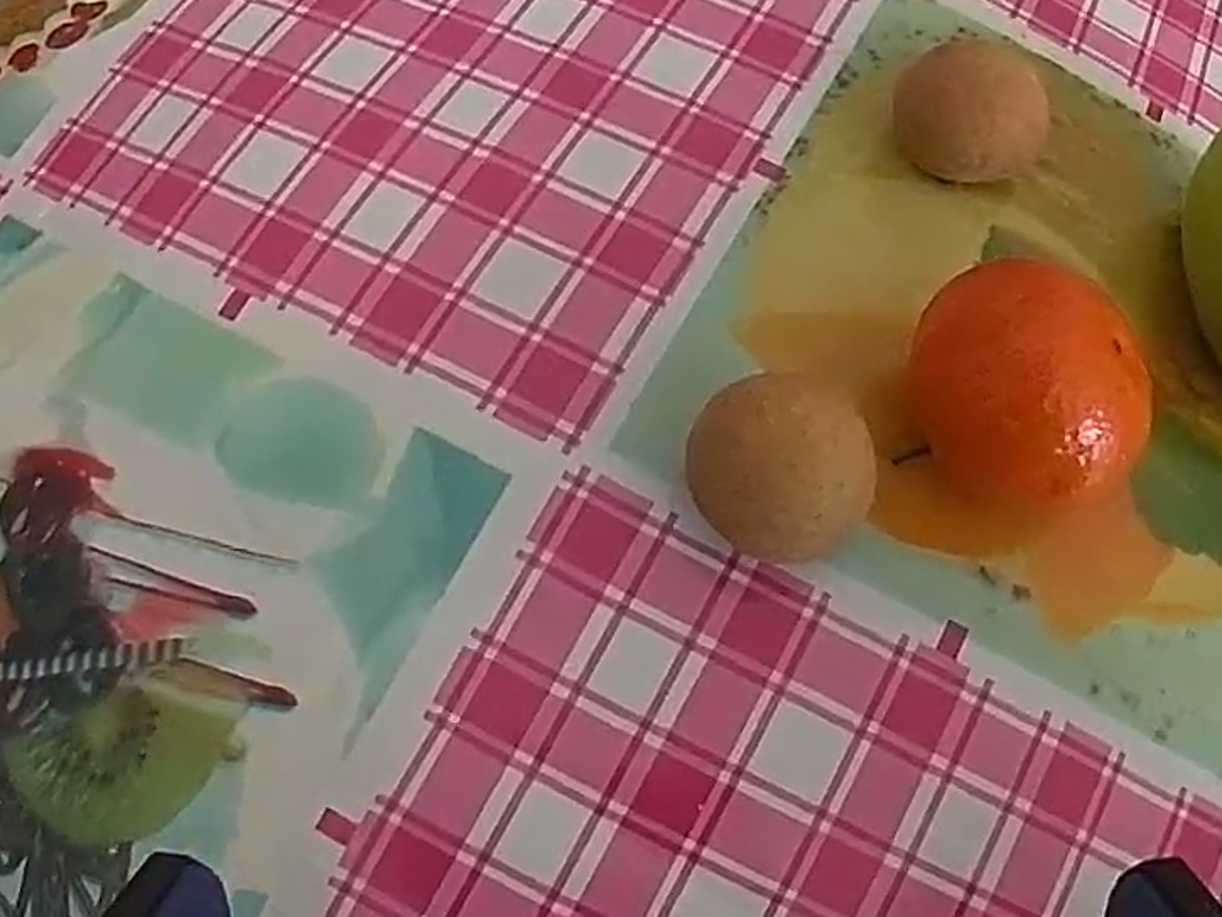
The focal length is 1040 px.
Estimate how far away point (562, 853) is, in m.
0.137
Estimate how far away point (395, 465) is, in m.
0.149
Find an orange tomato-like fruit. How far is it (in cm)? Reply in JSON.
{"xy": [1025, 365], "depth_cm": 12.9}
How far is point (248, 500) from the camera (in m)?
0.147
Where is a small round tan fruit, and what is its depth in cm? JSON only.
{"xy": [782, 465], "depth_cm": 13.1}
